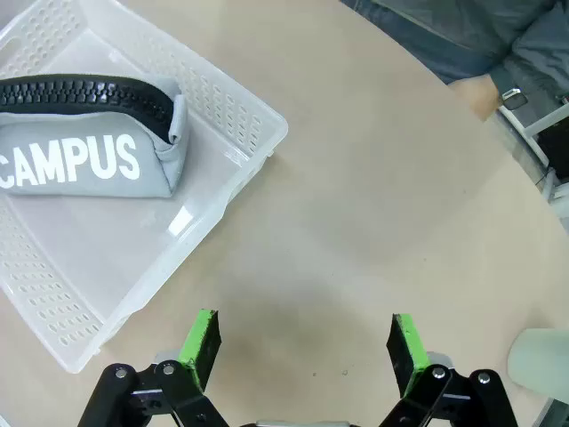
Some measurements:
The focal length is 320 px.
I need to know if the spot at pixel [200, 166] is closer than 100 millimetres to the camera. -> No.
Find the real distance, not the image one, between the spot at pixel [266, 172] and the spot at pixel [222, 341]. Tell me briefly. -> About 136 millimetres apart.
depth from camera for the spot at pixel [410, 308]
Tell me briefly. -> About 236 millimetres from the camera.
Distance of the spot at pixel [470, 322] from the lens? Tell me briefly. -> Approximately 232 millimetres.
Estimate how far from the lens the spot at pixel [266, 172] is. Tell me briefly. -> Approximately 256 millimetres.
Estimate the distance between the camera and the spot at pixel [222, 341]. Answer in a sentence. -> It's about 234 millimetres away.
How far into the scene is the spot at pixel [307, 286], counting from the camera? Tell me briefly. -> 239 millimetres, roughly.
